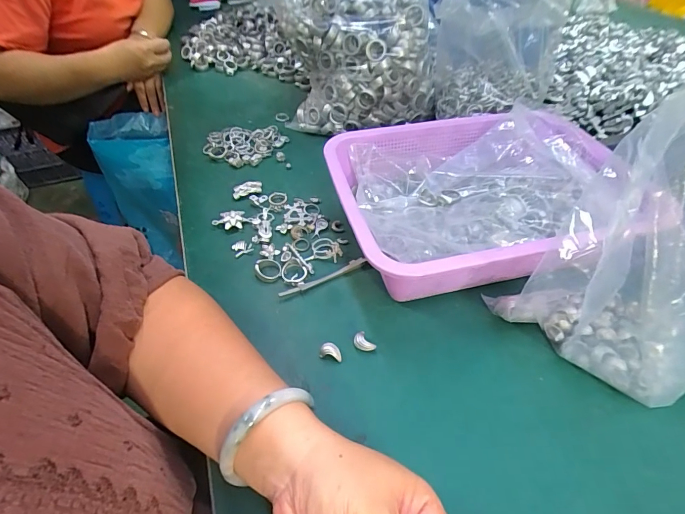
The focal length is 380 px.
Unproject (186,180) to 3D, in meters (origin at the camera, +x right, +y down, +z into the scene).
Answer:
(-0.204, -0.101, 0.502)

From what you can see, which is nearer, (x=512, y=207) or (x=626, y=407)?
(x=626, y=407)

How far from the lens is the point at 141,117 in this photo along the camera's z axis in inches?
32.49

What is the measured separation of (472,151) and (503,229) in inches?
4.89

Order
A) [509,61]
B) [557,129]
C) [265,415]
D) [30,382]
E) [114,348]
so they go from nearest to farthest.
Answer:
1. [30,382]
2. [265,415]
3. [114,348]
4. [557,129]
5. [509,61]

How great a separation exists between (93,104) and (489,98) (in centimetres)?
74.5

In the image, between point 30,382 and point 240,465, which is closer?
point 30,382

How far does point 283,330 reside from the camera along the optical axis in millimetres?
354

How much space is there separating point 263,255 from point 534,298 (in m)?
0.27

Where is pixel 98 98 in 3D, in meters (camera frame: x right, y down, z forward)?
(-0.490, -0.318, 0.769)

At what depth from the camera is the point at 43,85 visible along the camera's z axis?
661 mm

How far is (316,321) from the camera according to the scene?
0.36m

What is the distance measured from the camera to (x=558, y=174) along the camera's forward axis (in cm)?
39.2

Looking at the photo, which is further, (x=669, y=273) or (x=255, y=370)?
(x=669, y=273)

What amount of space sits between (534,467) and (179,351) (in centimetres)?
26.6

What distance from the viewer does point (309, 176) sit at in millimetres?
512

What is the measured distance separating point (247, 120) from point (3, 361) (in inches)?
20.28

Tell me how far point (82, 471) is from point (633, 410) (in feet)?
1.22

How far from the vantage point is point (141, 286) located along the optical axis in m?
0.28

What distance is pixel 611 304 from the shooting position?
355mm

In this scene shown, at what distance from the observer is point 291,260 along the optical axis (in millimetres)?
403

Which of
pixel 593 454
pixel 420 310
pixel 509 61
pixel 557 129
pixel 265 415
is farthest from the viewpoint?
pixel 509 61

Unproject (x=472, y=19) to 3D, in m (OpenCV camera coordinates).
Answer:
(0.167, -0.305, 0.493)
